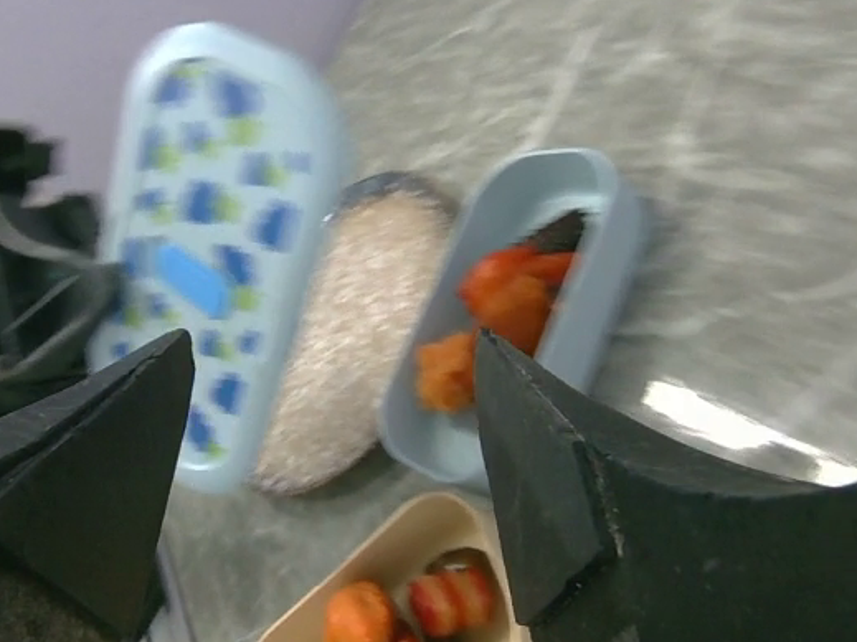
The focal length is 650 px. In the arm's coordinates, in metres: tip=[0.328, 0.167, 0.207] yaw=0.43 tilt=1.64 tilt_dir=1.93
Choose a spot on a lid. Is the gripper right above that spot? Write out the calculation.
Lid: at (232, 170)
Going straight down, the gripper lands at: (732, 568)
Gap right in the picture ~ -0.040 m
Gap up in the picture ~ 0.093 m
Picture right, in the arm's axes = (cos(yaw), sin(yaw)) = (cos(0.43), sin(0.43)) = (0.909, 0.417)
Picture up, in the arm's axes = (-sin(yaw), cos(yaw)) = (-0.417, 0.909)
Move = gap right * picture right + gap up * picture up = -0.040 * (0.909, 0.417) + 0.093 * (-0.417, 0.909) = (-0.075, 0.068) m
New position = tip + move = (0.328, 0.167) + (-0.075, 0.068) = (0.253, 0.235) m
Distance to move = sqrt((-0.075)**2 + 0.068**2) = 0.101 m
Lined up (within 0.02 m)? 0.101 >= 0.02, so no
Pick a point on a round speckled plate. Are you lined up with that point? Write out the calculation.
Round speckled plate: at (283, 474)
Going straight down, the gripper lands at: (732, 568)
Gap right in the picture ~ -0.263 m
Gap up in the picture ~ 0.130 m
Picture right, in the arm's axes = (cos(yaw), sin(yaw)) = (cos(0.43), sin(0.43)) = (0.909, 0.417)
Picture up, in the arm's axes = (-sin(yaw), cos(yaw)) = (-0.417, 0.909)
Move = gap right * picture right + gap up * picture up = -0.263 * (0.909, 0.417) + 0.130 * (-0.417, 0.909) = (-0.293, 0.008) m
New position = tip + move = (0.328, 0.167) + (-0.293, 0.008) = (0.035, 0.175) m
Distance to move = sqrt((-0.293)**2 + 0.008**2) = 0.293 m
Lined up (within 0.02 m)? 0.293 >= 0.02, so no
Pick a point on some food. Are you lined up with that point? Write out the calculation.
Food: at (511, 286)
Going straight down, the gripper lands at: (732, 568)
Gap right in the picture ~ -0.038 m
Gap up in the picture ~ 0.141 m
Picture right, in the arm's axes = (cos(yaw), sin(yaw)) = (cos(0.43), sin(0.43)) = (0.909, 0.417)
Picture up, in the arm's axes = (-sin(yaw), cos(yaw)) = (-0.417, 0.909)
Move = gap right * picture right + gap up * picture up = -0.038 * (0.909, 0.417) + 0.141 * (-0.417, 0.909) = (-0.093, 0.112) m
New position = tip + move = (0.328, 0.167) + (-0.093, 0.112) = (0.235, 0.279) m
Distance to move = sqrt((-0.093)**2 + 0.112**2) = 0.146 m
Lined up (within 0.02 m)? 0.146 >= 0.02, so no
